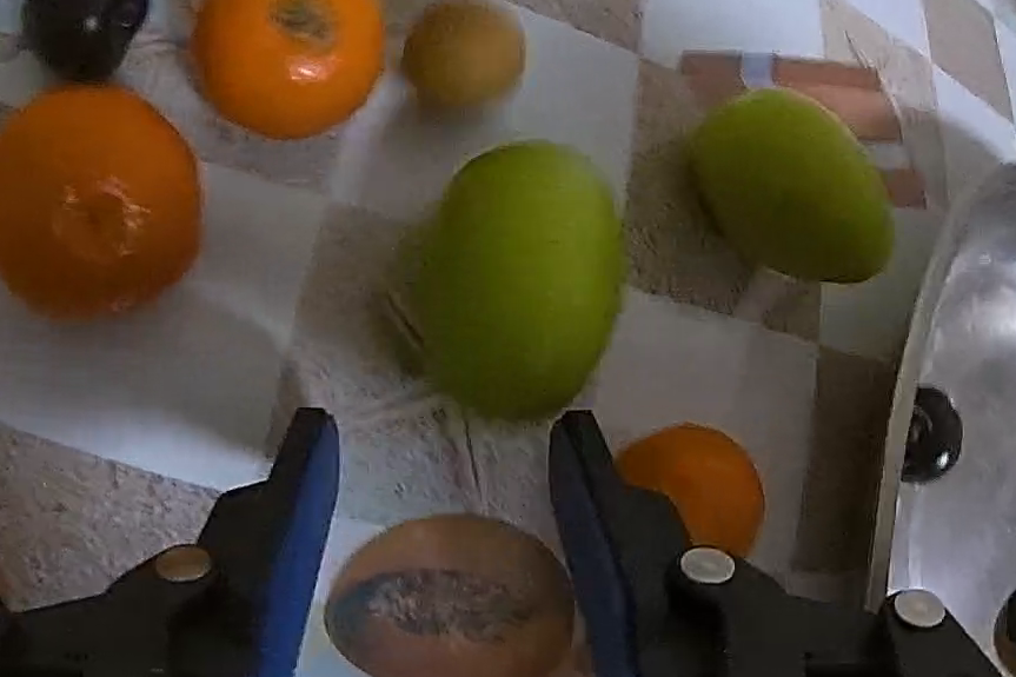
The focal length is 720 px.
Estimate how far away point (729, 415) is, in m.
0.163
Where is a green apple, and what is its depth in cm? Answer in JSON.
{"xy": [792, 192], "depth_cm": 14.5}
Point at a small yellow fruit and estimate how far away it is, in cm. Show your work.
Position in the image: (466, 48)
Edge pixels: (403, 71), (521, 32)
Apparent size = √((521 − 403)² + (71 − 32)²) = 124 px
Physical size ≈ 2.7 cm
Depth = focal length × physical size ÷ apparent size = 720 × 2.7 ÷ 124 = 15.7 cm
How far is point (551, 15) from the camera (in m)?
0.175
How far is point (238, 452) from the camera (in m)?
0.130
